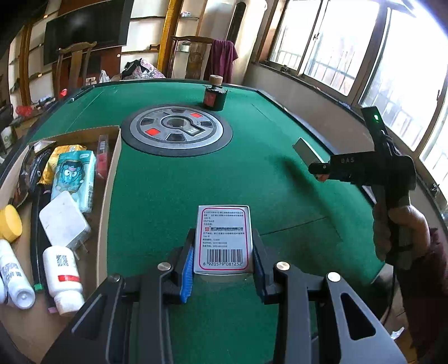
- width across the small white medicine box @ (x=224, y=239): 0.033 metres
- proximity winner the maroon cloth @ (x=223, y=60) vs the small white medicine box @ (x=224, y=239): the small white medicine box
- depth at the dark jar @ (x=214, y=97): 0.388 metres
